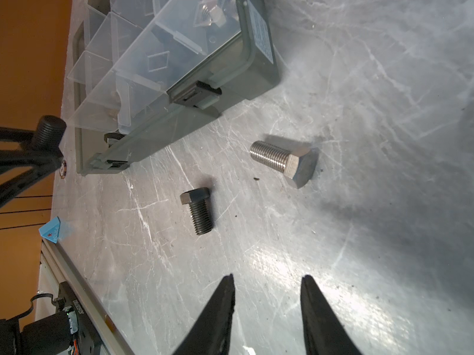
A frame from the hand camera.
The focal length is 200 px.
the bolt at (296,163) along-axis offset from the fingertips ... 5.3 cm
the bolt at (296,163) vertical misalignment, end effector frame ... up: 3.5 cm
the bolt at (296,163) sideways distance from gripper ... right: 2.0 cm
